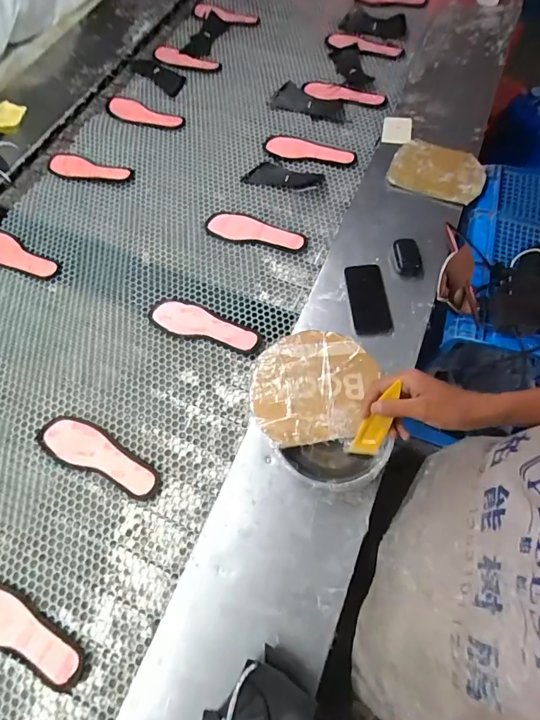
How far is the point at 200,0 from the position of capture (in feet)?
4.120

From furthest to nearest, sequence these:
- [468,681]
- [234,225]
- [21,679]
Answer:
[234,225] > [21,679] > [468,681]

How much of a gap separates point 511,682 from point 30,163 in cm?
131.6

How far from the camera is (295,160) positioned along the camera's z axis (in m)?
1.023

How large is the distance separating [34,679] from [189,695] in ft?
0.796

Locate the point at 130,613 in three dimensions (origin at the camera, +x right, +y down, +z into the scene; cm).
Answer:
(-22.0, 39.9, 65.8)

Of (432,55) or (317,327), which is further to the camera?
(432,55)

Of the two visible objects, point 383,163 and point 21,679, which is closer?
point 21,679

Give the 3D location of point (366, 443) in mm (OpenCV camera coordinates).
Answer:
(128, 111, 543)

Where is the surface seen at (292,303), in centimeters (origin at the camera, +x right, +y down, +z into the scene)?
(4.9, -12.2, 86.8)

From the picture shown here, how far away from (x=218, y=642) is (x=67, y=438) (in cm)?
42.1

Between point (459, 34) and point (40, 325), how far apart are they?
1.366 metres

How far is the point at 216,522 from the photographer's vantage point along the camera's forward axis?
0.683 m

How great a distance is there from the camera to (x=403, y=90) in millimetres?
1092

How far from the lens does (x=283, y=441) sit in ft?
2.167

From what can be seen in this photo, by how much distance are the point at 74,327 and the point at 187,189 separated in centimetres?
42.4

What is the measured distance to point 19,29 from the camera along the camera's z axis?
3.933 feet

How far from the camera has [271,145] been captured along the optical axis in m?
1.028

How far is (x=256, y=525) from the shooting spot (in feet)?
2.204

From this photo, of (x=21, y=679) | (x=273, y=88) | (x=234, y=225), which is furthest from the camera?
(x=273, y=88)

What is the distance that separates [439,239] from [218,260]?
48.9 cm

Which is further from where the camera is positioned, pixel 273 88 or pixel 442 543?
pixel 273 88

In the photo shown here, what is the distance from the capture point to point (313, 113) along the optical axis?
3.517 ft
